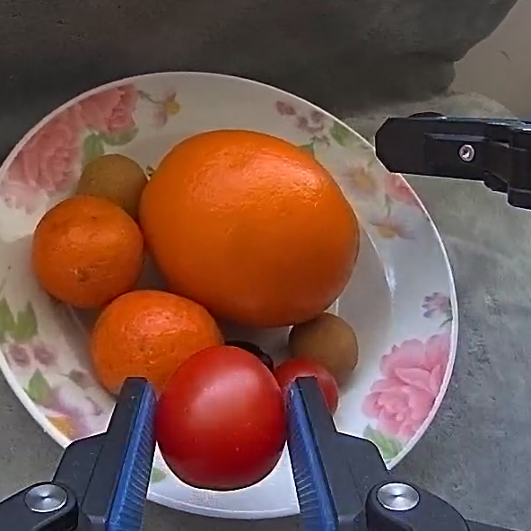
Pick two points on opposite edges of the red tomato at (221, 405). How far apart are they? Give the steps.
Physical size ≈ 3.1 cm
Edges: (221, 345), (221, 491)
Size in pixels = 491 − 345 = 146 px
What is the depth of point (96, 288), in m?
0.16
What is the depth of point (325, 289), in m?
0.18
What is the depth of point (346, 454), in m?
0.09
